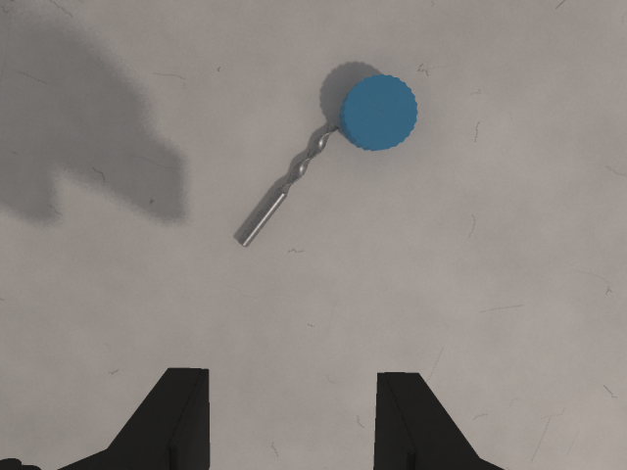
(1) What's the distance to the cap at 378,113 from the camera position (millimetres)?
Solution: 200 millimetres.
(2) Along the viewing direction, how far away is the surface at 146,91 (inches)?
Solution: 8 inches.
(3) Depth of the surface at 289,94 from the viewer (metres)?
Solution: 0.21 metres.
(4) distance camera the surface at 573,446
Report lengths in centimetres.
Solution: 24 centimetres.
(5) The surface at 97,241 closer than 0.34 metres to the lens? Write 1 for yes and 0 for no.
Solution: 1
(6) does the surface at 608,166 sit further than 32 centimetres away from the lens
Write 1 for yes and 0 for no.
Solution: 0
